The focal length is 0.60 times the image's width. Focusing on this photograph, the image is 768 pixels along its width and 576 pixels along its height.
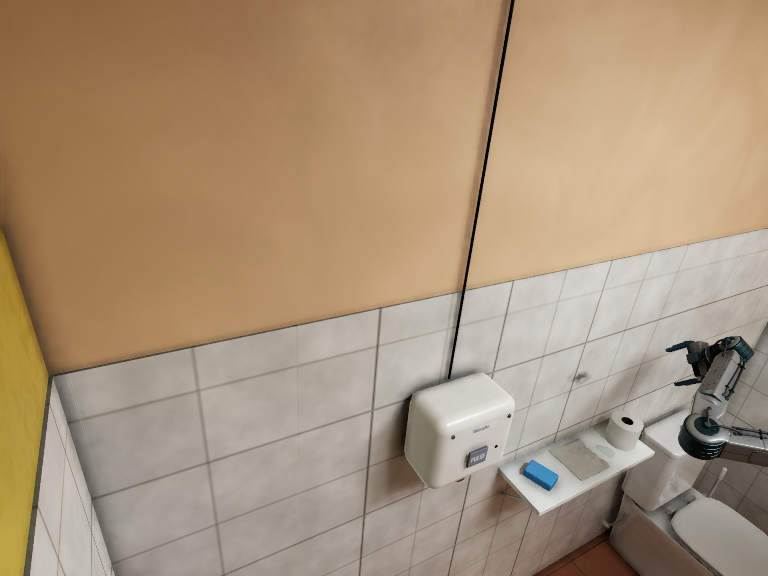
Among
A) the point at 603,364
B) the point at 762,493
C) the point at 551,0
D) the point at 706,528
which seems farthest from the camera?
the point at 762,493

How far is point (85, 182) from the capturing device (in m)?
0.682

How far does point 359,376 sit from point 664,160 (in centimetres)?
105.9

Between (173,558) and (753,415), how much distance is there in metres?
2.766

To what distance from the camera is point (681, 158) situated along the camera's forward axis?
1370mm

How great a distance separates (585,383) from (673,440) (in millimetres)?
722

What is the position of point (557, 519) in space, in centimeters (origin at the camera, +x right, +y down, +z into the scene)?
(78.5, 104.8, 211.2)

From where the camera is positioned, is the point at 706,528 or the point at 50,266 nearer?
the point at 50,266

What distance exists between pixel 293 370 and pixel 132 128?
0.554 meters

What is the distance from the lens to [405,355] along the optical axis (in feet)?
3.806

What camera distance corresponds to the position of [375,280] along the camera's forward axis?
101.9 cm

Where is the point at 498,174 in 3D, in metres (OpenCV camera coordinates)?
(0.259, -0.257, 1.057)

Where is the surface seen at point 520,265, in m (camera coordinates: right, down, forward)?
(0.360, -0.059, 1.231)

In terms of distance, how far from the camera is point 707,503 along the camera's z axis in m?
2.162

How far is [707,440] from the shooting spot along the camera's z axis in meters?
1.210

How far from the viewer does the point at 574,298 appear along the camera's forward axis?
4.621 ft

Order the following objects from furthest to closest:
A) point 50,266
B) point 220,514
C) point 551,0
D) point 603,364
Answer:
point 603,364 > point 220,514 > point 551,0 > point 50,266

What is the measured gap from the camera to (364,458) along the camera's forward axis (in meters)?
1.258

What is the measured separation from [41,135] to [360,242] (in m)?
0.540

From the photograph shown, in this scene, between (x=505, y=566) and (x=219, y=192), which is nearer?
(x=219, y=192)

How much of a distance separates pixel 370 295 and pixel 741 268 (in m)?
1.712

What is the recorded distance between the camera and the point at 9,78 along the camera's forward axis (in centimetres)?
59.3

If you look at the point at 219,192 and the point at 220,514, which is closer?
the point at 219,192
